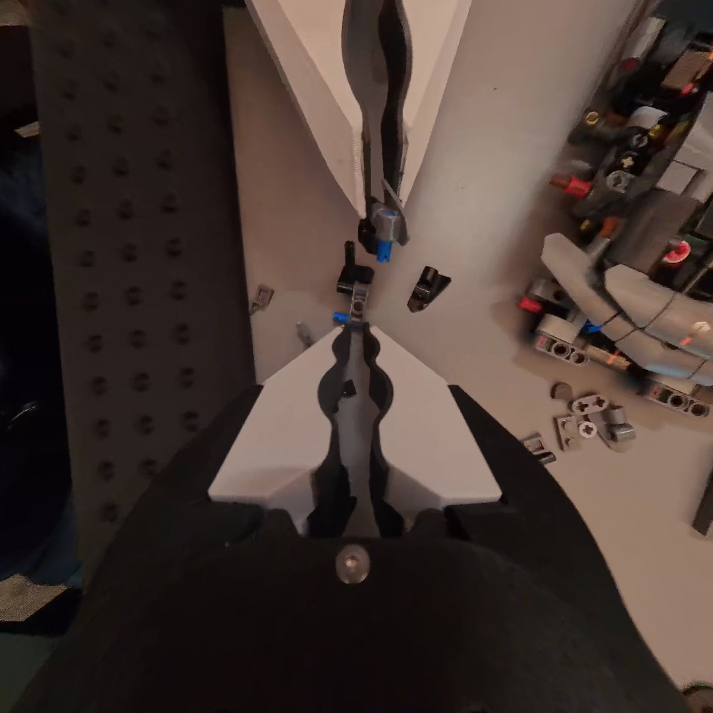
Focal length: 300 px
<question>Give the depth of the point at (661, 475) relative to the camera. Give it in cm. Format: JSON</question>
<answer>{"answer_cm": 13.8}</answer>
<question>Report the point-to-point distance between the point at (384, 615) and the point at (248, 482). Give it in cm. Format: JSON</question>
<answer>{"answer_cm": 3.7}</answer>
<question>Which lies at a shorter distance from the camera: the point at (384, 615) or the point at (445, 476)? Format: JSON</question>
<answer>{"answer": "point at (384, 615)"}</answer>
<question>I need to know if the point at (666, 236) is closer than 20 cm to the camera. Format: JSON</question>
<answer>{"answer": true}</answer>
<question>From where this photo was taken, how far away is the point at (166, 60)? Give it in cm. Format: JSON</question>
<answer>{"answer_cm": 14.8}</answer>
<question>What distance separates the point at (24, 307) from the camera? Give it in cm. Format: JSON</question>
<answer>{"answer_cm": 19.5}</answer>
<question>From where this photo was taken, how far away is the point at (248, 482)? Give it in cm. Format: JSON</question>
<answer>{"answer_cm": 6.6}</answer>
